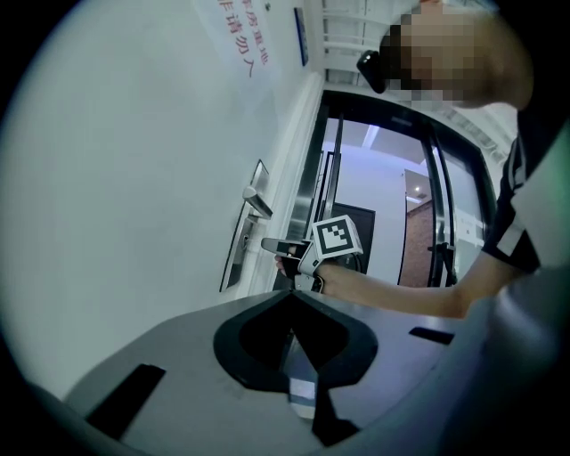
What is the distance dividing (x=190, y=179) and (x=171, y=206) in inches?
1.77

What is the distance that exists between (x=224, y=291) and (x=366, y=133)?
4392 millimetres

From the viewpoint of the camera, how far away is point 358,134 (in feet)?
9.807

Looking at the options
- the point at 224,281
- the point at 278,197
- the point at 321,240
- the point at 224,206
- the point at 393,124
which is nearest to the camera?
the point at 321,240

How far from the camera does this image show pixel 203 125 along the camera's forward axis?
0.146 metres

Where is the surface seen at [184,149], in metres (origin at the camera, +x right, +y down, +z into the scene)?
(-0.129, -0.098, 0.134)

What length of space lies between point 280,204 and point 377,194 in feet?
11.693

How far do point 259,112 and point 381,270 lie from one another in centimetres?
362.6

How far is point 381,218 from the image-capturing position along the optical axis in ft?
9.540

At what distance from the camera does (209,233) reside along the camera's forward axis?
0.219 metres

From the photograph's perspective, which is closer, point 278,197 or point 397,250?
point 278,197

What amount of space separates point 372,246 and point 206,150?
347.5 centimetres

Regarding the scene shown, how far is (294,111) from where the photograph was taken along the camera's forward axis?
44.8cm

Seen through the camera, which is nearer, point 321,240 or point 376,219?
point 321,240

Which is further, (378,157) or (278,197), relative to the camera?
(378,157)

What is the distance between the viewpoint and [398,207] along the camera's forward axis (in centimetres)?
288.8

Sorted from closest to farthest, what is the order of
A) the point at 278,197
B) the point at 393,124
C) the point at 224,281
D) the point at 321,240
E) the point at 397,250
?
the point at 321,240, the point at 224,281, the point at 278,197, the point at 393,124, the point at 397,250

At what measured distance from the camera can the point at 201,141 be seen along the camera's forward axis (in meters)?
0.154

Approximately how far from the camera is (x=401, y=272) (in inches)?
103.18

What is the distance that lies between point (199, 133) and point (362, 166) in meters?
4.014

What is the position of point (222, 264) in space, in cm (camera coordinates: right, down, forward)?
(-13.8, 8.2, 26.8)

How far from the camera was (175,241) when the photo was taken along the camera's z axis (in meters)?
0.154

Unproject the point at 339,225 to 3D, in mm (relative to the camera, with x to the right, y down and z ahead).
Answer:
(89, 0, 216)
